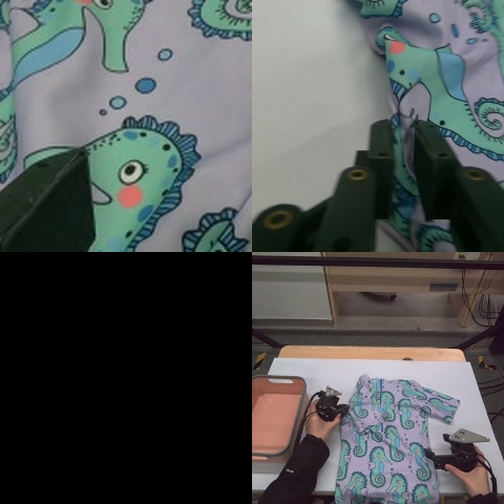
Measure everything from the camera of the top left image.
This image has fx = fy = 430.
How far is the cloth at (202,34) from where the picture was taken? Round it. 0.18m
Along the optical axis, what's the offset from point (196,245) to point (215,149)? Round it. 0.02m
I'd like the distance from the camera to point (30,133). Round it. 0.17m
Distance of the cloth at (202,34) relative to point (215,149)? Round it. 0.06m
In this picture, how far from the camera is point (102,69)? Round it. 0.19m
